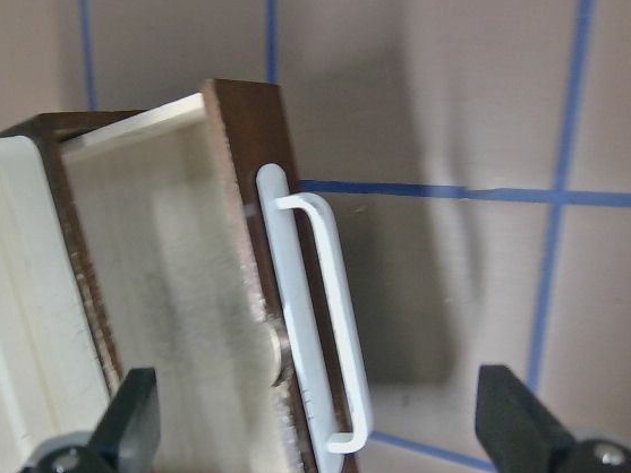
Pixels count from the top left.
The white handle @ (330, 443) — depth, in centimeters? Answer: about 31.4 centimeters
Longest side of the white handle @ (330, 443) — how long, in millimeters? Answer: about 153 millimeters
